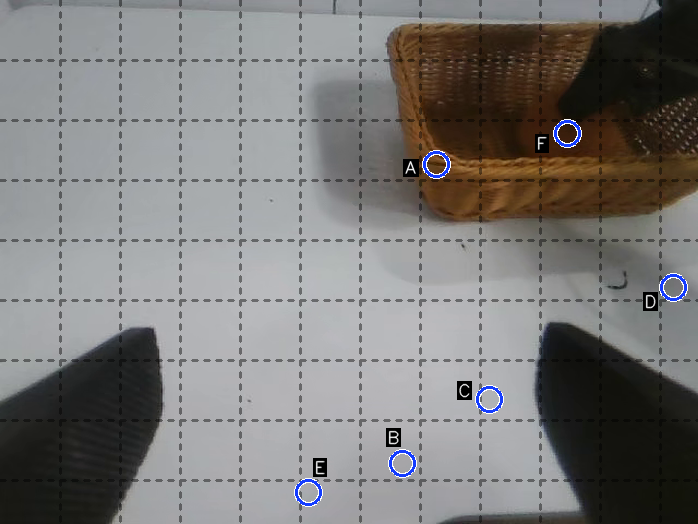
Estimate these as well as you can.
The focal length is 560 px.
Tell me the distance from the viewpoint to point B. 13.1 in
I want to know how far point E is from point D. 12.1 in
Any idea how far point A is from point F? 5.7 in
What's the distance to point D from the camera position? 16.8 in
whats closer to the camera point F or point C Point C
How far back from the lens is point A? 14.6 in
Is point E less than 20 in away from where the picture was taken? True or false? True
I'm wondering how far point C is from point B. 2.8 in
